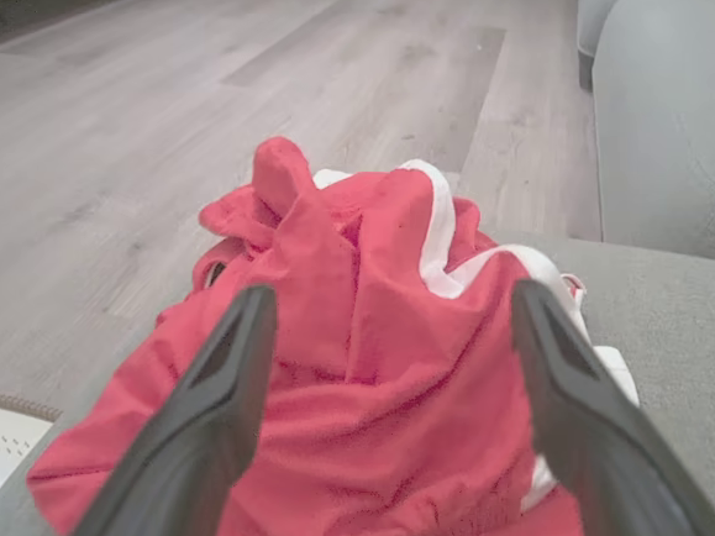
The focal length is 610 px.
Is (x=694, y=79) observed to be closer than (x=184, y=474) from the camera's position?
No

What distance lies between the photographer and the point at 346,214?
29.8 cm

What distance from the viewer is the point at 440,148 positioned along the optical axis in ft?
4.633

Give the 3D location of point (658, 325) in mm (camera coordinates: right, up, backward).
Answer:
(181, -34, -354)

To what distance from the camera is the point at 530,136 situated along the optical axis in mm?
1473

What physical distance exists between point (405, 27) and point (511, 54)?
1.482 ft

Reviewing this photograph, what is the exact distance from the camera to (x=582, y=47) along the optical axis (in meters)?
1.699

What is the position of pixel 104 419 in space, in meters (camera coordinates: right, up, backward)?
(-0.112, -0.067, -0.276)

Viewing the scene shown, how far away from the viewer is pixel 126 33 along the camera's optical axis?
6.752 ft

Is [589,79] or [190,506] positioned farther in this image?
[589,79]

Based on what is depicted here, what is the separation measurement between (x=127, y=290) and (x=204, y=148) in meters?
0.502

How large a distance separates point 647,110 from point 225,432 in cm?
92.0

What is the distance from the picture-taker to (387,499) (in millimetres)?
230

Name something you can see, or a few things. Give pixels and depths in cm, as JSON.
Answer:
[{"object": "pale wood floor", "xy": [94, 124], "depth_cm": 147.6}]

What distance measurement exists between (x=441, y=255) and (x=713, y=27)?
0.962 metres

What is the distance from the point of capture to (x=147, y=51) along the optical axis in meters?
1.913

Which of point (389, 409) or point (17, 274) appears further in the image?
point (17, 274)

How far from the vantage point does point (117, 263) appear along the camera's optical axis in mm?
1045
